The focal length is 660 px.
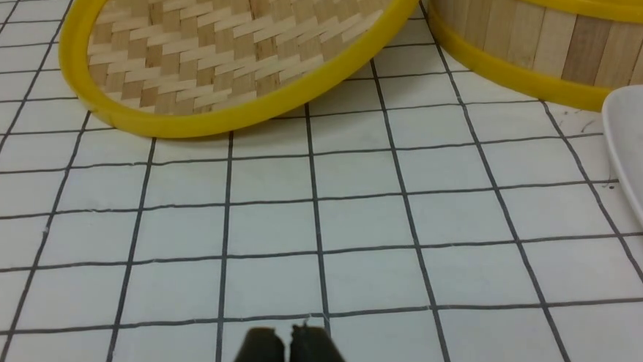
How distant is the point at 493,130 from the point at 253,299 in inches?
7.20

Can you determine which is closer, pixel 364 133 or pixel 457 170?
pixel 457 170

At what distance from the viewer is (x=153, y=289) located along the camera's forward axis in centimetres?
30.5

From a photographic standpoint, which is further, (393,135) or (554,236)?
(393,135)

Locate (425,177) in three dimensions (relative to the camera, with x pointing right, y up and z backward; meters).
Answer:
(0.056, 0.002, -0.366)

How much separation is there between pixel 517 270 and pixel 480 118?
12.4 centimetres

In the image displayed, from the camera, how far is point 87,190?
14.28 inches

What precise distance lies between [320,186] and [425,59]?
150 mm

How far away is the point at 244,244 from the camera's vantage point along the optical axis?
328mm

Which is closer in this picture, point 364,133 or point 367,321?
point 367,321

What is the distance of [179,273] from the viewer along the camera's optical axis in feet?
1.026

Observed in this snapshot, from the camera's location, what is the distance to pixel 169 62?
17.72 inches

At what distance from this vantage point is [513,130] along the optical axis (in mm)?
397

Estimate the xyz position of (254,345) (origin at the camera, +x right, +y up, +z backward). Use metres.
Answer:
(-0.011, -0.027, -0.106)

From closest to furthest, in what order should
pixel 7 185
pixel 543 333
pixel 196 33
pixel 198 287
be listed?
pixel 543 333 → pixel 198 287 → pixel 7 185 → pixel 196 33

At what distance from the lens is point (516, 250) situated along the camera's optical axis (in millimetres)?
322

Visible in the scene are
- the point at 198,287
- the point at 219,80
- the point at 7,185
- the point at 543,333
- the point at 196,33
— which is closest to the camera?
the point at 543,333

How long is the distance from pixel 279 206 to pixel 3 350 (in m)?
0.150

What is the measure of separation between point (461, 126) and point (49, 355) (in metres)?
0.259

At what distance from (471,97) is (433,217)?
116mm

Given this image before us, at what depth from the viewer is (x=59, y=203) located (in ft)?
1.162

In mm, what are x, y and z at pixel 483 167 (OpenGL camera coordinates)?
(89, 7, -372)

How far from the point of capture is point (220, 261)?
0.319m
